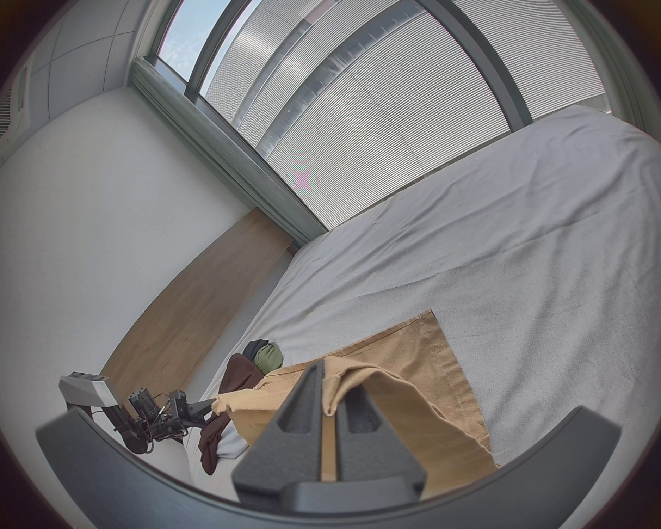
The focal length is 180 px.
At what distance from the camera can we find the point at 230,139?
989mm

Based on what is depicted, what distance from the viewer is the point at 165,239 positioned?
2.783 ft

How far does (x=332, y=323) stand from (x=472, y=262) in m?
0.36

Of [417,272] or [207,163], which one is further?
[207,163]

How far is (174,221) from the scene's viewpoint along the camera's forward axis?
91.2cm

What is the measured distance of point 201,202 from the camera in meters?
1.07

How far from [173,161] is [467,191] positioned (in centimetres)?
175.0

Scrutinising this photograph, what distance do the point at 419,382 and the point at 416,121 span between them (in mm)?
1085

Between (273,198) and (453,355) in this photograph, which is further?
(273,198)

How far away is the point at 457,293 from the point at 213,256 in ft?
3.81

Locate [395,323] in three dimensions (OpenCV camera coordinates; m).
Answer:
(0.130, 0.116, 0.342)

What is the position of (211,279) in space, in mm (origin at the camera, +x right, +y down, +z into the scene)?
(-682, 86, 929)

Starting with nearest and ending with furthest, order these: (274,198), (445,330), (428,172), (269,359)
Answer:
(445,330)
(269,359)
(428,172)
(274,198)

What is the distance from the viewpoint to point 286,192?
120.3 centimetres

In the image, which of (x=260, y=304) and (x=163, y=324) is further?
(x=260, y=304)

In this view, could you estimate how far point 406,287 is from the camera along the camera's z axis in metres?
0.39

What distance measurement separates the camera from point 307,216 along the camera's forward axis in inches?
49.99

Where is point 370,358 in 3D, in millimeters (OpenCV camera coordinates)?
(73, 171, 307)

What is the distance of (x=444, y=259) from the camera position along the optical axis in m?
0.36

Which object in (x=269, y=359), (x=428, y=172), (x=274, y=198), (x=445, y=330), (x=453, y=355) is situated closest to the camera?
(x=453, y=355)

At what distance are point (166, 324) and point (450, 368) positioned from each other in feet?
3.64

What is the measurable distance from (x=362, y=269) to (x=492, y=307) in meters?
0.39

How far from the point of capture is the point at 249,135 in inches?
42.45
